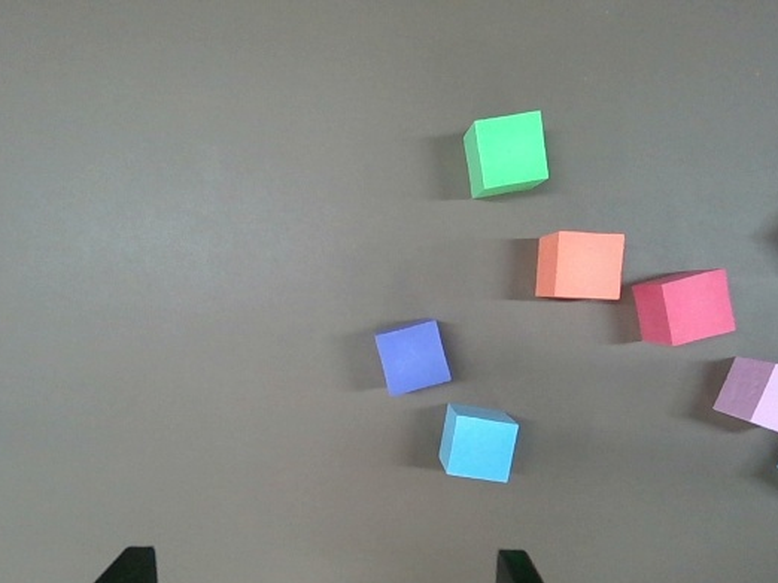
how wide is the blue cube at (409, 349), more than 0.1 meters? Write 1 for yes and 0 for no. 0
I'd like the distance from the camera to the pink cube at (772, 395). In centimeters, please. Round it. approx. 55 centimeters
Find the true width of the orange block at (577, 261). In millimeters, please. approx. 77 millimeters
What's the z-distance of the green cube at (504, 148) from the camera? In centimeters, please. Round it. approx. 52 centimeters
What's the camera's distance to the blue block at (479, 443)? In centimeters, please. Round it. approx. 55 centimeters
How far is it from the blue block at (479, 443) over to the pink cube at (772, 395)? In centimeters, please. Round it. approx. 28 centimeters
